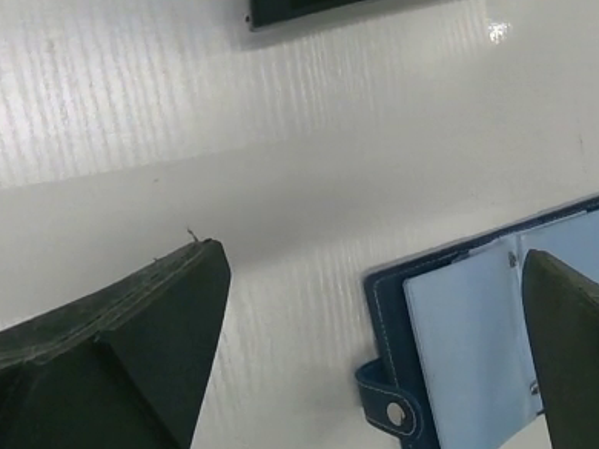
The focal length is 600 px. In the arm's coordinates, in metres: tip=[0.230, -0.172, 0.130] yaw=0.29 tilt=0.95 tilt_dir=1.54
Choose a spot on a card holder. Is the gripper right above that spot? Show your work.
Card holder: pixel (450, 386)
Going straight down, the gripper lands at: (270, 227)
Offset right in the picture ≈ 0.081 m
Offset up in the picture ≈ -0.074 m
Picture right, in the arm's axes = (cos(yaw), sin(yaw)) = (cos(0.29), sin(0.29)) = (0.958, 0.286)
Picture up, in the arm's axes = (-sin(yaw), cos(yaw)) = (-0.286, 0.958)
Move = offset right × picture right + offset up × picture up = 0.081 × (0.958, 0.286) + (-0.074) × (-0.286, 0.958) = (0.099, -0.048) m
Target = tip + move = (0.230, -0.172) + (0.099, -0.048) = (0.329, -0.220) m
Distance to move = √(0.099² + (-0.048)²) = 0.110 m
Lined up (within 0.02 m)? 0.110 ≥ 0.02, so no
